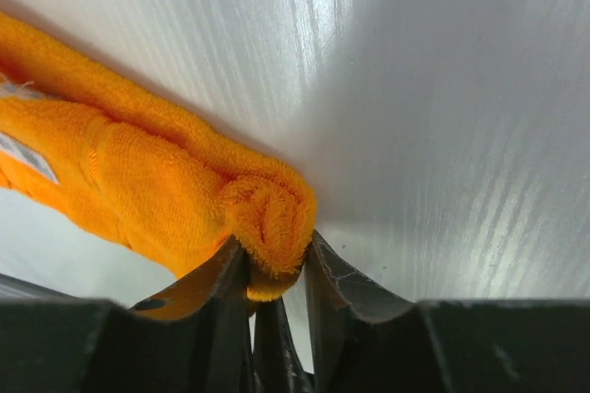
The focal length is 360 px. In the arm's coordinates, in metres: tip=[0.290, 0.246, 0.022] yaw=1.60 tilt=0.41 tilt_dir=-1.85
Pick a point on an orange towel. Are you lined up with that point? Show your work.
Orange towel: at (74, 140)
Spot straight below the gripper: (288, 211)
Offset right in the picture ≈ -0.078 m
Offset up in the picture ≈ 0.035 m
Picture right, in the arm's axes = (cos(yaw), sin(yaw)) = (cos(1.60), sin(1.60)) = (-0.029, 1.000)
Picture up, in the arm's axes = (-sin(yaw), cos(yaw)) = (-1.000, -0.029)
Move = offset right × picture right + offset up × picture up = -0.078 × (-0.029, 1.000) + 0.035 × (-1.000, -0.029) = (-0.033, -0.079) m
Target = tip + move = (0.290, 0.246) + (-0.033, -0.079) = (0.257, 0.167) m
Distance to move = √((-0.033)² + (-0.079)²) = 0.086 m
Lined up (within 0.02 m)? 0.086 ≥ 0.02, so no
